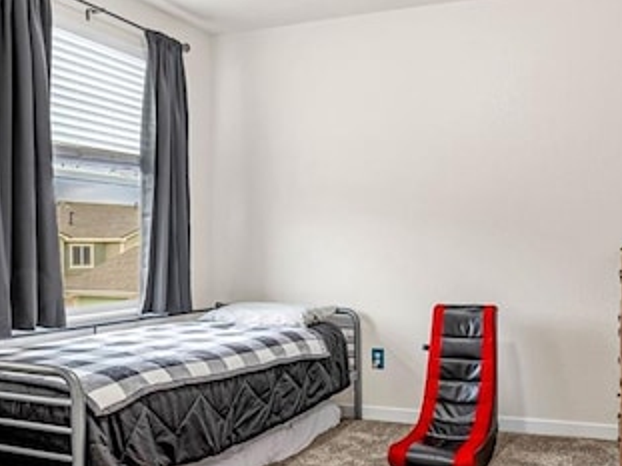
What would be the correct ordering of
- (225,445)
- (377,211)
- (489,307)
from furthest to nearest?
1. (377,211)
2. (489,307)
3. (225,445)

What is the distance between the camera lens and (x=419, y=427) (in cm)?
335

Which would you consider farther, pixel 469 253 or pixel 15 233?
pixel 469 253

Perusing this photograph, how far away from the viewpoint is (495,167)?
3.79m

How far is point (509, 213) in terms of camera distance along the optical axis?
3736 mm

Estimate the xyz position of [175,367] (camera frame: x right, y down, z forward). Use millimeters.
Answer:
(-531, 545, 2783)

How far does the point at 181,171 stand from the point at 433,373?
2049 millimetres

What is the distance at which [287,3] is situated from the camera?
4.10m

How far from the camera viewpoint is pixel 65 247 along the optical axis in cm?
383

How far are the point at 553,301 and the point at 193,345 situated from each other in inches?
77.4

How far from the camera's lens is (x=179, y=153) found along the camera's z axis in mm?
4334

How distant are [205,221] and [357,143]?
125cm

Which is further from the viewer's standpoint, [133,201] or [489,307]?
[133,201]

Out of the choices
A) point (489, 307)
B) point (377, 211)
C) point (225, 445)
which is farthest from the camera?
point (377, 211)

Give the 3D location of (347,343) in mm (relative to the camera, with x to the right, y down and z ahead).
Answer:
(237, 686, 4089)

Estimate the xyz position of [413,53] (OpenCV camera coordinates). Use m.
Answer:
(0.65, -1.12, 4.06)

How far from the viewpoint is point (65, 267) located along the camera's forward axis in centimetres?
382

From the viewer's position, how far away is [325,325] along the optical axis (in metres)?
3.94

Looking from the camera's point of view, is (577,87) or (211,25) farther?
(211,25)

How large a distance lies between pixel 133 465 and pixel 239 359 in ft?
2.52

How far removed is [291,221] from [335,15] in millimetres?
1368

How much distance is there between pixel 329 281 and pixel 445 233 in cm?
86

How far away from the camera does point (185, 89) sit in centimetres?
443
